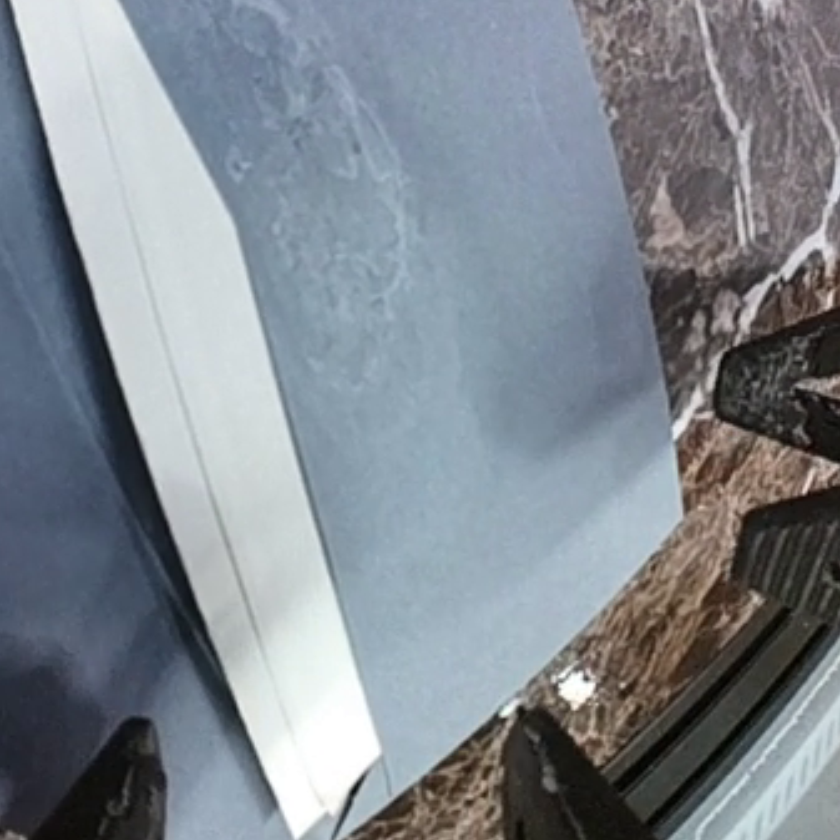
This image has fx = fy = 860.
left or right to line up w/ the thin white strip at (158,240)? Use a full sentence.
To reach the thin white strip at (158,240), the hand has to go left.
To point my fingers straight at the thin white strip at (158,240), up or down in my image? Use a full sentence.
In the camera picture, the jaws need to travel toward the thin white strip at (158,240) by going up.
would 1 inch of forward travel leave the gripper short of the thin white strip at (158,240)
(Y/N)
Y
